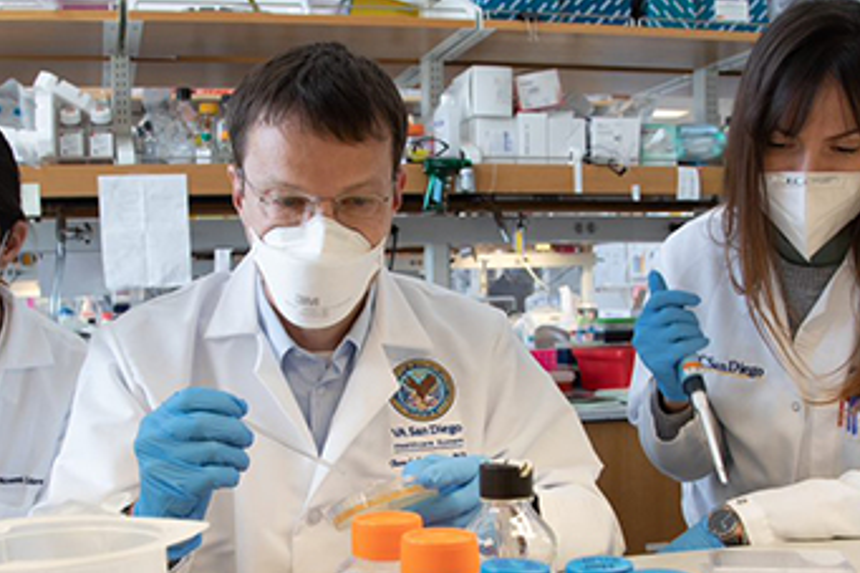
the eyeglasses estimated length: 11.4 centimetres.
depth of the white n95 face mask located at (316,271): 101.5 centimetres.
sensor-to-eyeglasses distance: 101.3 centimetres.
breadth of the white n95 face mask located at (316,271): 9.7 centimetres.
